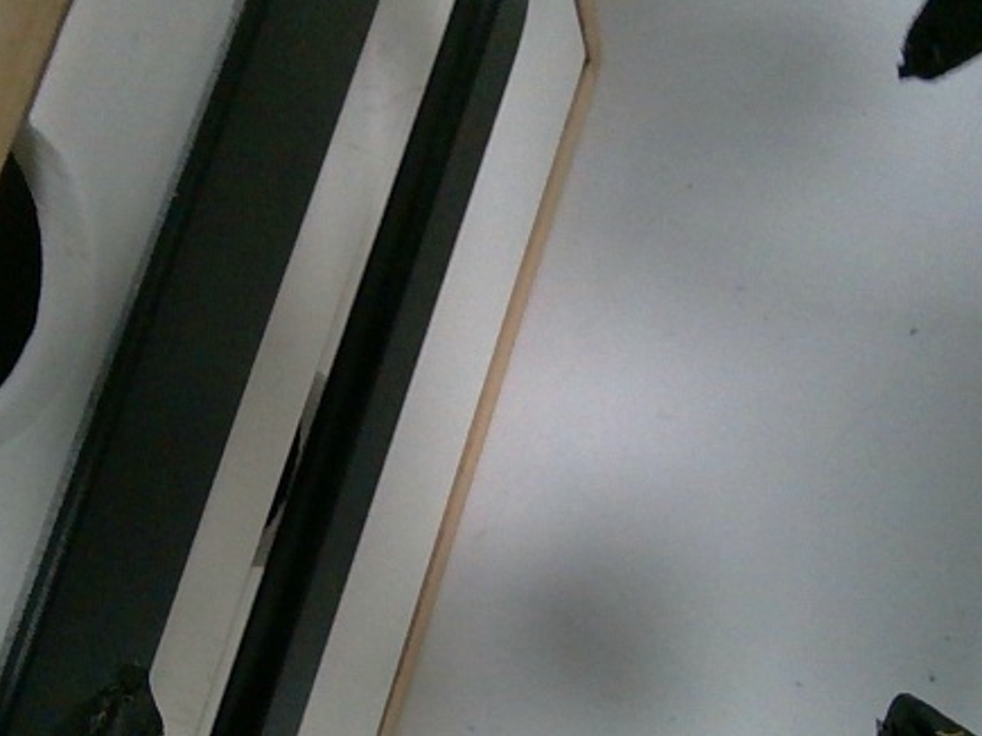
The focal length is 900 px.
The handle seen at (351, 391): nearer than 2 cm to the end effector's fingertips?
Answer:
No
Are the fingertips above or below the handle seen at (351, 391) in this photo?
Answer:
Below
